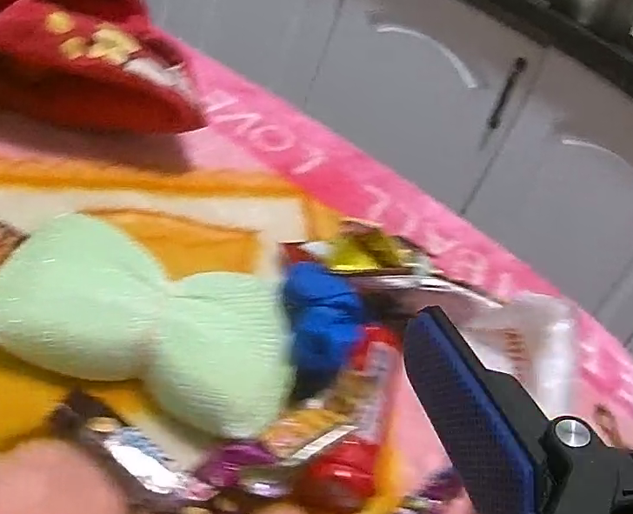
Q: Please compare the spot at pixel [195, 410] and the spot at pixel [403, 463] and say which is nearer to the camera.
A) the spot at pixel [195, 410]
B) the spot at pixel [403, 463]
A: A)
Q: Please compare the spot at pixel [258, 30] and the spot at pixel [190, 81] and say which is nearer to the camera.
A) the spot at pixel [190, 81]
B) the spot at pixel [258, 30]
A: A)
Q: Please compare the spot at pixel [226, 404] and the spot at pixel [374, 300] and say which is nearer to the camera.
A) the spot at pixel [226, 404]
B) the spot at pixel [374, 300]
A: A)
Q: Need depth of the spot at pixel [452, 108] from the camera.
A) 169.4 centimetres
B) 88.3 centimetres
A: B)
Q: What distance is there between the spot at pixel [195, 410] and the spot at pixel [403, 463]?
A) 10.9 centimetres
B) 6.7 centimetres
A: A)
Q: If you stretched a string from the spot at pixel [374, 300] straight to the spot at pixel [258, 30], how long would it be?
A) 156.5 centimetres
B) 94.1 centimetres
A: B)
